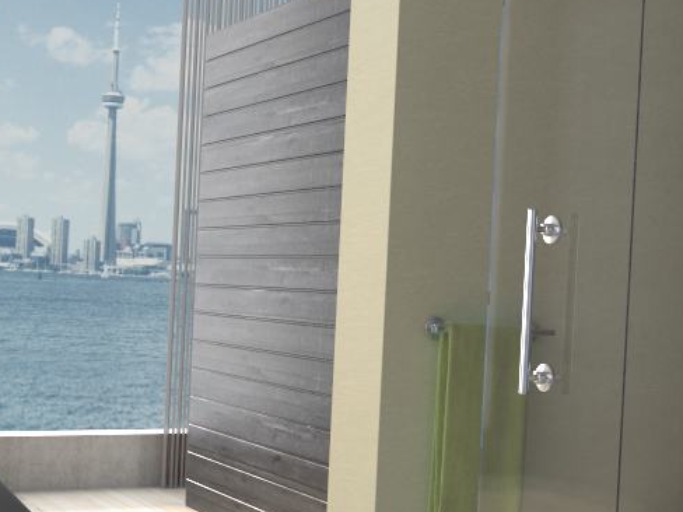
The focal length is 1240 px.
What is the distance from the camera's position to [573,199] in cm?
197

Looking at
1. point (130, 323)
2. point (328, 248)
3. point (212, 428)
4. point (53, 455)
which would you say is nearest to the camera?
point (328, 248)

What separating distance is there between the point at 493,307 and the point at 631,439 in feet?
1.36

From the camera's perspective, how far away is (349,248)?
2.56 m

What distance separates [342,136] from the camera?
4496mm

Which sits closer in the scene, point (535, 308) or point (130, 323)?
point (535, 308)

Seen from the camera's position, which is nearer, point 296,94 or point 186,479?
point 296,94

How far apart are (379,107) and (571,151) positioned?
0.59 meters

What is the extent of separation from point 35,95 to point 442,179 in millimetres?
34206

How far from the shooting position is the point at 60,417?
34996 millimetres

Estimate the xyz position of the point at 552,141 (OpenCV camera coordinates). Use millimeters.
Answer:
(344, -186, 2024)

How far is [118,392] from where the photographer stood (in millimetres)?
34957

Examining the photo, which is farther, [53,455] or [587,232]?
[53,455]

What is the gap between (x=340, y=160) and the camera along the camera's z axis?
449 centimetres

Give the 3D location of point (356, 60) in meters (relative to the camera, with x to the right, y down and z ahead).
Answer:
(0.03, -0.40, 2.57)

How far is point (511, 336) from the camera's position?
6.85 feet

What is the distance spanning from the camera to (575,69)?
198 cm

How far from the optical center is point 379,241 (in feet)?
8.03

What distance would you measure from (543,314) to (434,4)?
759 mm

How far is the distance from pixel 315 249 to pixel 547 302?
2.66m

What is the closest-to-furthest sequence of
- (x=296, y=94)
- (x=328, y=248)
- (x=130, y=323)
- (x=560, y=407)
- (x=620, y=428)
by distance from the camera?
(x=620, y=428)
(x=560, y=407)
(x=328, y=248)
(x=296, y=94)
(x=130, y=323)

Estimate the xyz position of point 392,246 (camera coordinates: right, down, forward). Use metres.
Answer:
(0.10, -0.02, 2.43)

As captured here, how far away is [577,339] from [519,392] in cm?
13
